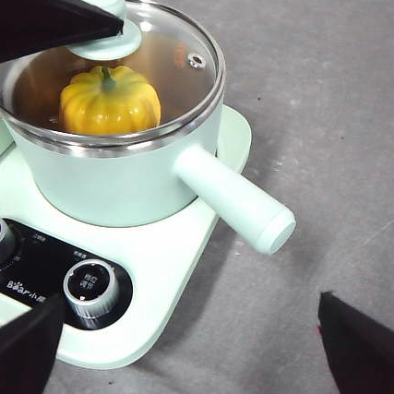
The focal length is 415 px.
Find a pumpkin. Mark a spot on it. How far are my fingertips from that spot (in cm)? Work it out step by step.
Where the fingertips would meet: pixel (193, 307), depth ≈ 12.3 cm
Pumpkin: pixel (110, 103), depth ≈ 31.8 cm
Forward = object depth − fingertip depth = 31.8 − 12.3 = 19.5 cm
Right of the fingertips ≈ -6.1 cm
Down from the fingertips ≈ -10.9 cm
Distance = √(forward² + right² + down²) = √(19.5² + (-6.1)² + (-10.9)²) = 23.2 cm
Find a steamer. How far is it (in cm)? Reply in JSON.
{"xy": [118, 182], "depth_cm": 26.8}
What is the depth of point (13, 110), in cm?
27.3
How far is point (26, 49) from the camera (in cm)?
23.8
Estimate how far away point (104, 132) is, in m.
0.318
